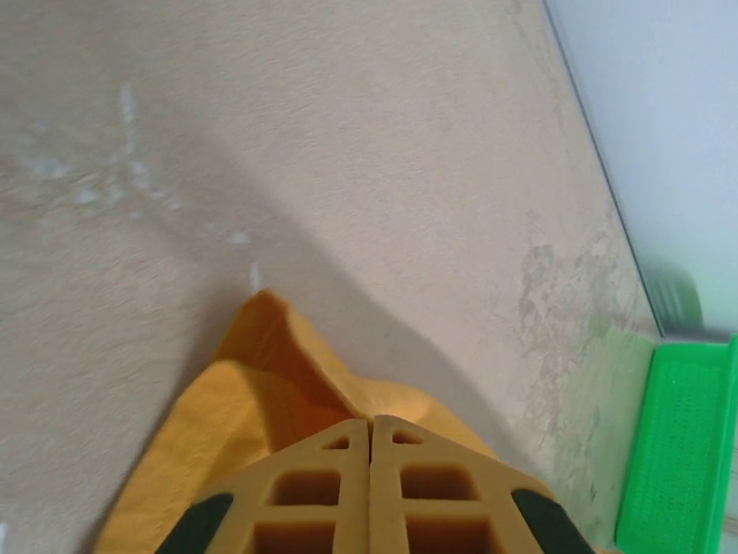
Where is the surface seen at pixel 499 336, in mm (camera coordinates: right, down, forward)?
(90, 41, 298)

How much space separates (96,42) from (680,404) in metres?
0.756

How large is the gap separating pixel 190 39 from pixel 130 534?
0.480 ft

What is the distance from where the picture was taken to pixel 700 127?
44.8 centimetres

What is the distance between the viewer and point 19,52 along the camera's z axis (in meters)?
0.104

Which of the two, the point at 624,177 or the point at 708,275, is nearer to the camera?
the point at 624,177

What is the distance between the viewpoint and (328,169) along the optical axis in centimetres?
17.6

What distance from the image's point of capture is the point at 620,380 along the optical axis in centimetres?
55.7

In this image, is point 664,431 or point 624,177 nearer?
point 624,177

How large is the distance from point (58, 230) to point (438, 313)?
0.178 m

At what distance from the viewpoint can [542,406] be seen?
1.205 feet

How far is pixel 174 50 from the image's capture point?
129 mm

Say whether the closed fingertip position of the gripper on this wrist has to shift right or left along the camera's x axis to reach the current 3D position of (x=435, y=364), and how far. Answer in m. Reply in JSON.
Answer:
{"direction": "right", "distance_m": 0.038}

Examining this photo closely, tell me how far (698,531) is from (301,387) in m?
0.639

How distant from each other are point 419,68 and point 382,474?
7.54 inches

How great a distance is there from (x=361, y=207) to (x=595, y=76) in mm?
383

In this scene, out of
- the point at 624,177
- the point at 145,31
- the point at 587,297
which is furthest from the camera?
the point at 624,177

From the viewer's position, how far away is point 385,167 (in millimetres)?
199

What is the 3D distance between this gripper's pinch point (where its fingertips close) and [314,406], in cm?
6.7

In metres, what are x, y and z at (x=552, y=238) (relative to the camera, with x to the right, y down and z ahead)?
(0.147, -0.028, 0.349)

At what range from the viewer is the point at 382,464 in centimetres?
7.1

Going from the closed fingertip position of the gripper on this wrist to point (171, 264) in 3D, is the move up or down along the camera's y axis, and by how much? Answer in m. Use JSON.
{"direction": "up", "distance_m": 0.037}

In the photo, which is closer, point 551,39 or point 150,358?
point 150,358

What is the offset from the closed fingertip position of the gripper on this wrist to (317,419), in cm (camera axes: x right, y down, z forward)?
(-1.7, 1.6, 6.3)

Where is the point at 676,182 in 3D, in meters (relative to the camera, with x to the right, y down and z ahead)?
(0.369, -0.108, 0.526)

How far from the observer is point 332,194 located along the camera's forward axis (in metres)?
0.178

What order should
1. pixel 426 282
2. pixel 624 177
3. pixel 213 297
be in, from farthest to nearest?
pixel 624 177, pixel 426 282, pixel 213 297
